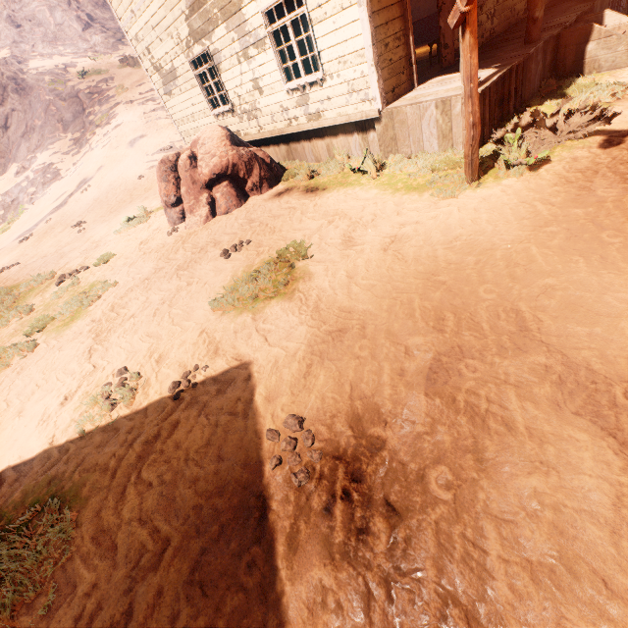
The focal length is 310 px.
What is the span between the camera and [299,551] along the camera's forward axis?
2.07 metres

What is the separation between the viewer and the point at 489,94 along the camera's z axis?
5.62 metres

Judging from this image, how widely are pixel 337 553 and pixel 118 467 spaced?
236 cm

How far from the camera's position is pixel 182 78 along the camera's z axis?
10.5 meters

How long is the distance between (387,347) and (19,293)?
10.7 meters

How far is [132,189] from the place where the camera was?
15.5 meters

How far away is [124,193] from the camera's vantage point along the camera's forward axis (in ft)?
50.2

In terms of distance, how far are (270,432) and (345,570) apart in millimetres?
1150

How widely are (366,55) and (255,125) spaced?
14.8ft

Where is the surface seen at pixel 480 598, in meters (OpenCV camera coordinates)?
(0.88, 1.49, 1.65)

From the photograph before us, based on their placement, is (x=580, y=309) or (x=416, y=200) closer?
(x=580, y=309)

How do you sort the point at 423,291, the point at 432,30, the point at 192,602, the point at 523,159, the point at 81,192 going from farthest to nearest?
the point at 81,192 > the point at 432,30 > the point at 523,159 > the point at 423,291 > the point at 192,602

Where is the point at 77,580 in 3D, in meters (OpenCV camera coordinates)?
(-1.82, 2.04, 2.41)

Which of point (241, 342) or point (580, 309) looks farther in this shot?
point (241, 342)

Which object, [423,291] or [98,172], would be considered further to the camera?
[98,172]

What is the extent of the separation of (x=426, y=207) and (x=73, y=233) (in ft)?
46.8

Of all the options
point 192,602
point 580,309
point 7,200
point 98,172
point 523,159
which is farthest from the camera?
point 7,200

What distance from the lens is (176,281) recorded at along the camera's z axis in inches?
235

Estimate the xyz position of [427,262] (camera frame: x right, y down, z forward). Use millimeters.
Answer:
(1411, -642, 3910)

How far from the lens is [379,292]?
149 inches

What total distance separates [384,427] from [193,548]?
1660 mm

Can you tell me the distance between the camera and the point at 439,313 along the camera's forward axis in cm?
321

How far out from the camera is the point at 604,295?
2744 mm
